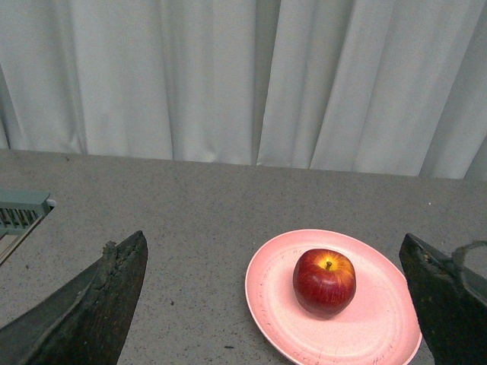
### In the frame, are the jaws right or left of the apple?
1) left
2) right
1

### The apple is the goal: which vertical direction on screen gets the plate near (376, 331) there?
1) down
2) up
2

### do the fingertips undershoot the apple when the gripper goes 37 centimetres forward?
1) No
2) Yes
1

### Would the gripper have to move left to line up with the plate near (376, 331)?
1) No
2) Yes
1

